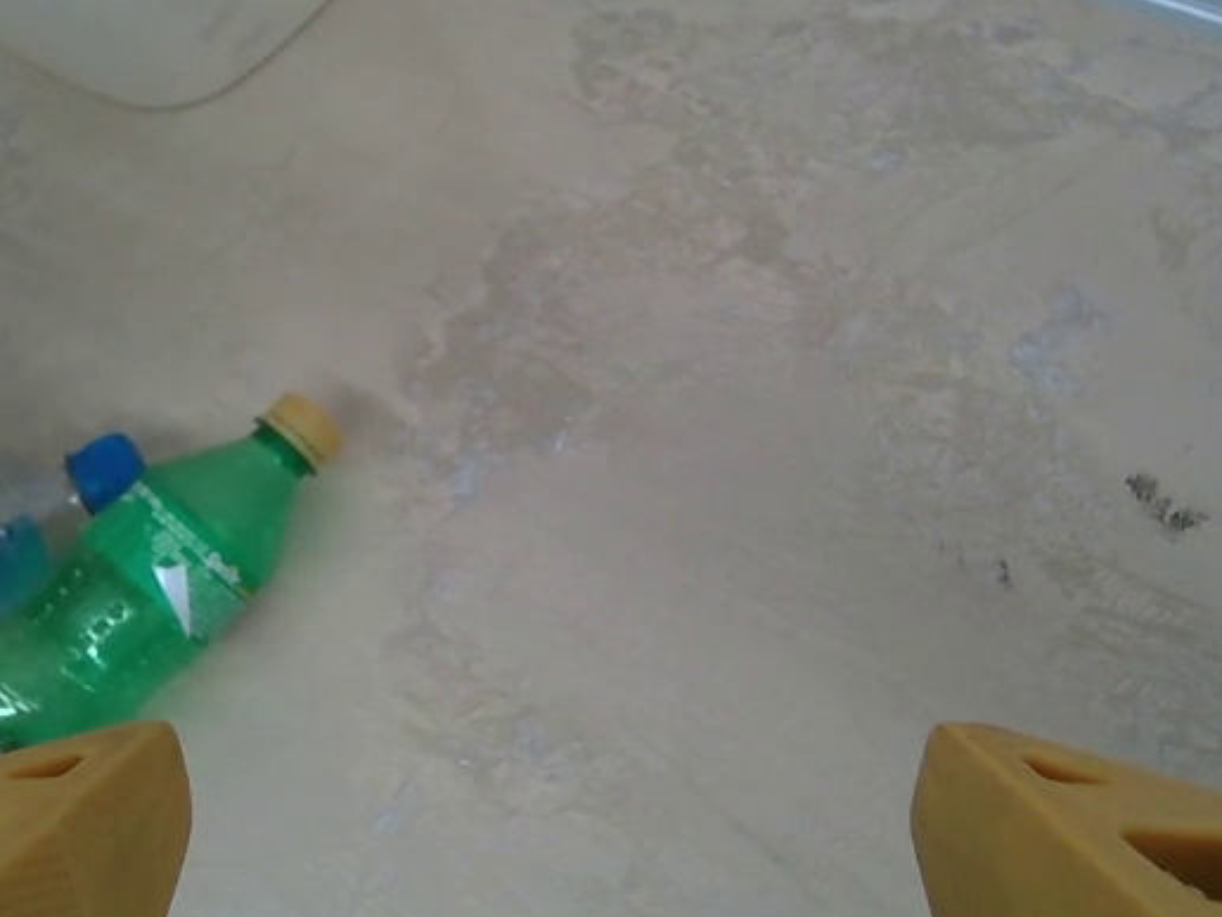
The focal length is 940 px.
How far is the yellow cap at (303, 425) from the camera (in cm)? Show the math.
Actual size ≈ 3.1 cm
Opposite edges: (276, 401), (337, 454)
Apparent size = √((337 - 276)² + (454 - 401)²) = 81 px
Depth = focal length × actual size / apparent size = 940 × 3.1 / 81 = 36.0 cm
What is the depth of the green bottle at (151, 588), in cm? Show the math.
Actual size ≈ 5.9 cm
Opposite edges: (89, 523), (204, 643)
Apparent size = √((204 - 89)² + (643 - 523)²) = 166 px
Depth = focal length × actual size / apparent size = 940 × 5.9 / 166 = 33.4 cm
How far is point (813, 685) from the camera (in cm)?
34.6
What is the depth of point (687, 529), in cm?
37.4
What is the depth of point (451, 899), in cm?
32.0
